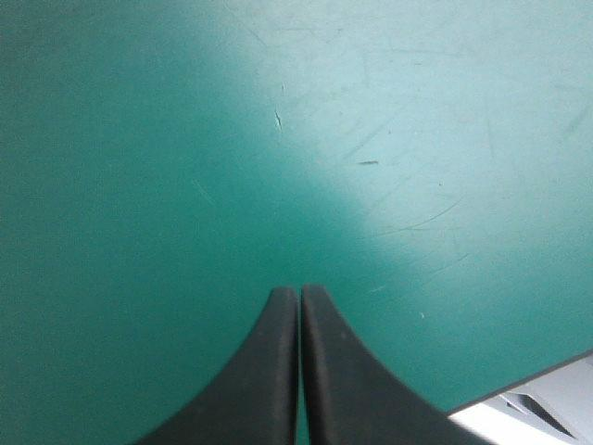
I'd like to know the distance between the surface at (130, 108) and the surface at (428, 429). -> 21.5 cm
Which of the surface at (428, 429) and the teal-green cover at pixel (416, 140) is at the greater distance from the camera? -> The teal-green cover at pixel (416, 140)
Can you estimate how far the surface at (51, 96) is from the teal-green cover at pixel (416, 140)? -> 18.5 cm
